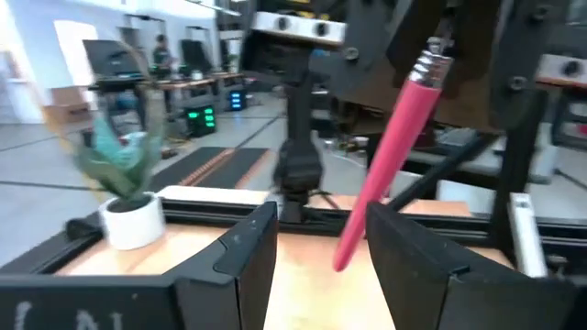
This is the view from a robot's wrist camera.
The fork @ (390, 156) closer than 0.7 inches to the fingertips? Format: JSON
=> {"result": false}
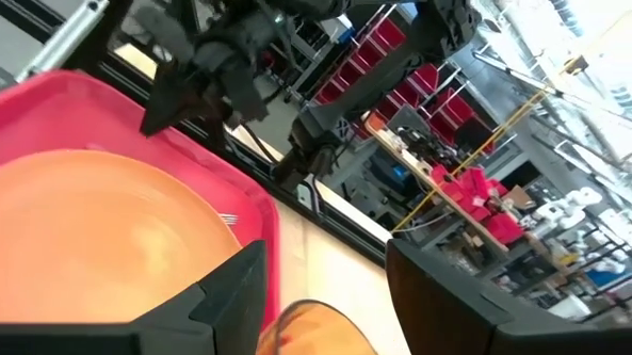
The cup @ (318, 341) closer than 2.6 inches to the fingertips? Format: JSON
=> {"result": false}
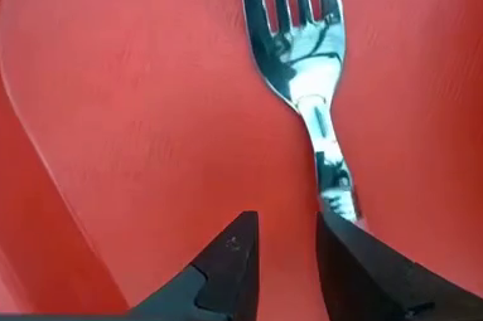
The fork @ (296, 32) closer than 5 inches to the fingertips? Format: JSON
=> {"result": true}
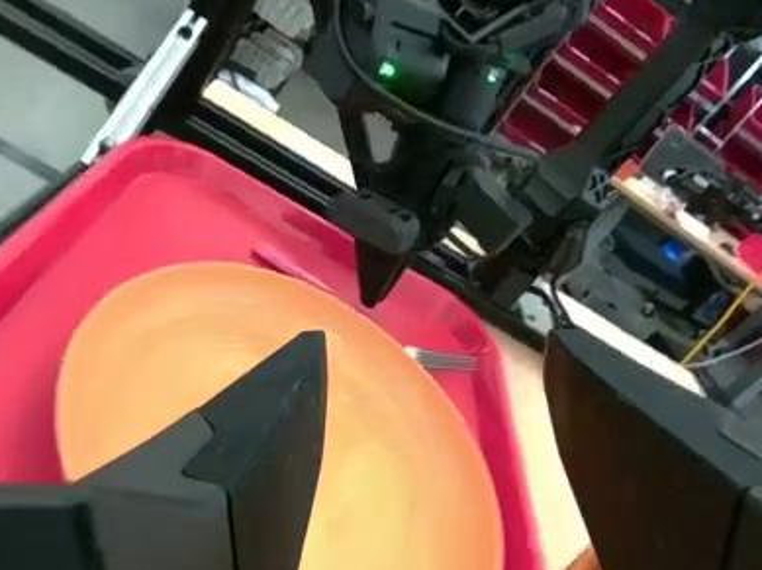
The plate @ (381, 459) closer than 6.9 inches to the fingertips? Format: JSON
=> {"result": false}
